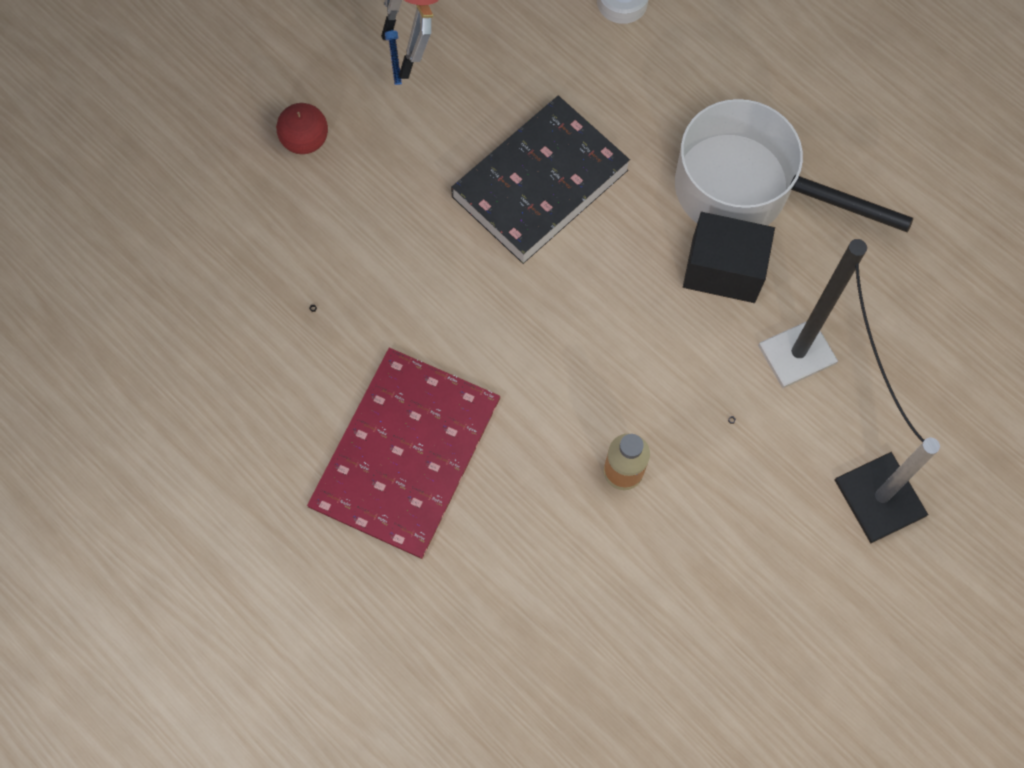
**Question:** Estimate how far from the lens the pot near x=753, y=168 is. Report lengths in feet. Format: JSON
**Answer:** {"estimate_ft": 6.9}

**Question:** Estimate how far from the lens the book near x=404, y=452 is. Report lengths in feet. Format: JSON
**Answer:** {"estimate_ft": 6.4}

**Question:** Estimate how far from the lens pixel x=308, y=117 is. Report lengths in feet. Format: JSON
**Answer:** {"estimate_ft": 6.8}

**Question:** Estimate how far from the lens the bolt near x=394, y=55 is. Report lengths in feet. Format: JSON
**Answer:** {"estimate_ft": 6.8}

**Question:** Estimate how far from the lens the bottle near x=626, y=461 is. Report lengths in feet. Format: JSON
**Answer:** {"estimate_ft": 6.1}

